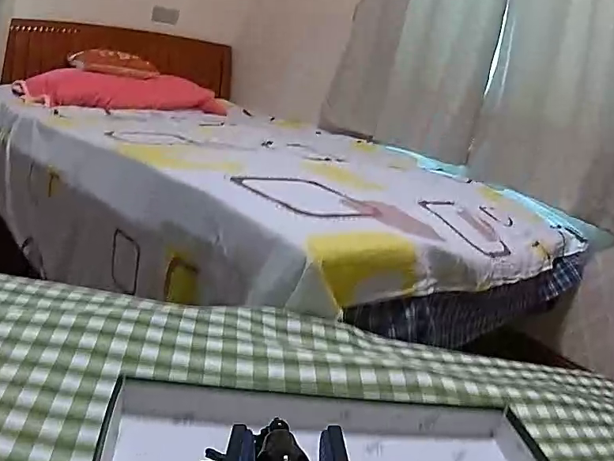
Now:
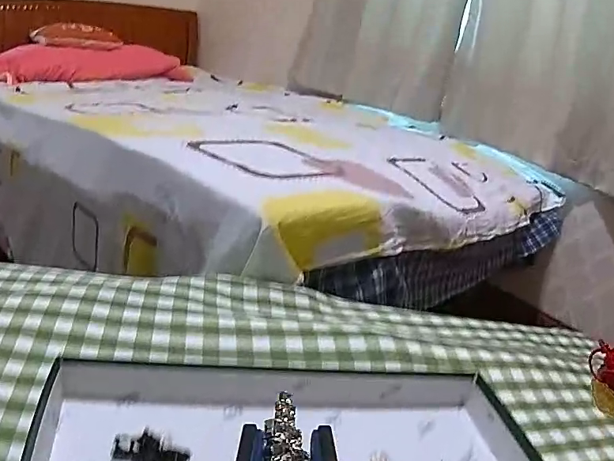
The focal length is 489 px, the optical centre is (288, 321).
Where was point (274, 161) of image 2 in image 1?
[314, 200]
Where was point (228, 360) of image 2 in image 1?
[277, 387]
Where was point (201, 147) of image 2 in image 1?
[243, 182]
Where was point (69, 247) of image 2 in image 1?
[108, 271]
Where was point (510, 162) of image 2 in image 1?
[534, 207]
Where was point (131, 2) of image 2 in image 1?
[167, 33]
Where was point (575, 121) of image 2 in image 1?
[599, 167]
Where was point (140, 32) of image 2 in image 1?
[175, 63]
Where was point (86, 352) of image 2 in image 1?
[142, 372]
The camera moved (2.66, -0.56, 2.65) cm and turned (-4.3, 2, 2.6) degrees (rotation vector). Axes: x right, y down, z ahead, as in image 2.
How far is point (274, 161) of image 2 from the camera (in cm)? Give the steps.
Same point in image 1: (314, 200)
Lens distortion: too large to triangulate
Estimated depth ≈ 75.0 cm
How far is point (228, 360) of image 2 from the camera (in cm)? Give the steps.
Same point in image 1: (277, 387)
Lens distortion: small
Corrected for the turn = (277, 387) rotated by (4.3, -2, -2.6) degrees = (262, 351)
Shift in x = 262 − 228 = 34 px
Pixels from centre = 262 − 288 = -26 px
Depth = (focal length × move right − pixels from centre × move ahead) / shift = (489 × 2.66 − (-26) × 2.65) / 34 = (1300.74 − (-68.9)) / 34 = 1369.64 / 34 = 40.3 cm
